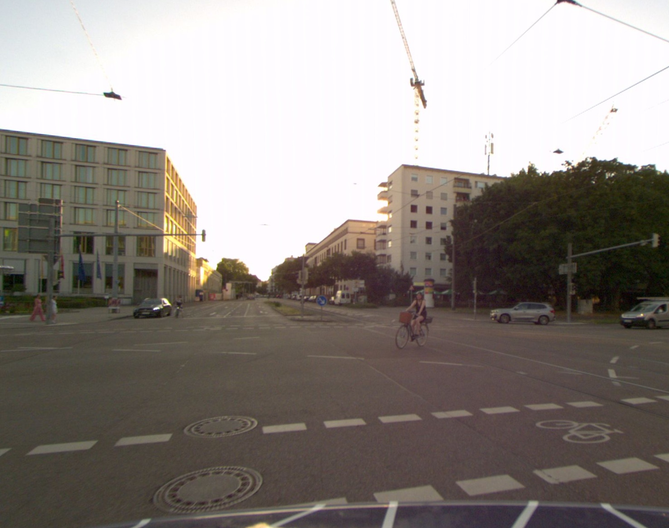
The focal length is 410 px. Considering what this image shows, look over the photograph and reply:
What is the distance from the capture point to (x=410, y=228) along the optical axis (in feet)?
246

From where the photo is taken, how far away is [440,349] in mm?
12729

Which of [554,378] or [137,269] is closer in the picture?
[554,378]

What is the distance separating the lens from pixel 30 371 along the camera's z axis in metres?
9.80

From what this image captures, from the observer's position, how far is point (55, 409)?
6570mm

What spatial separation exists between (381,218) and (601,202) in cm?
4841

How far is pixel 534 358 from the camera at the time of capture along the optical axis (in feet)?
35.8

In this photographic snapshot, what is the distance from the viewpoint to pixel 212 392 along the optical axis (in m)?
7.31

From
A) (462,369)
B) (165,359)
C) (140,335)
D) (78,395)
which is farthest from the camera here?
(140,335)

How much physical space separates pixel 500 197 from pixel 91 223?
55200 mm

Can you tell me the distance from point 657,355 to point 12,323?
105 ft

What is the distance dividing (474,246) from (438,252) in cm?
3328

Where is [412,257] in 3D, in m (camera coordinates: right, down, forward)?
(14.20, -1.03, 71.81)

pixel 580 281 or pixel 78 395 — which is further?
pixel 580 281

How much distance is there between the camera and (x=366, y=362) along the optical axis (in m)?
10.1

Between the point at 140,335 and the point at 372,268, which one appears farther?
the point at 372,268

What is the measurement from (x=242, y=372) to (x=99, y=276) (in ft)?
182

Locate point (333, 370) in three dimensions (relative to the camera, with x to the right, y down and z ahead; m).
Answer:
(0.05, 2.37, 9.09)

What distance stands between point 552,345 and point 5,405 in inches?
574

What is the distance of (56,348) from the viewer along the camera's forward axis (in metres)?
13.9

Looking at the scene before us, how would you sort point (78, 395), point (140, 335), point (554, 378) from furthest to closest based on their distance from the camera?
1. point (140, 335)
2. point (554, 378)
3. point (78, 395)

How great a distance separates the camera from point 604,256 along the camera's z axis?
33927mm

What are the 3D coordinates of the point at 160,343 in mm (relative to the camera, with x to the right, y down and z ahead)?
(-5718, 2740, 14829)
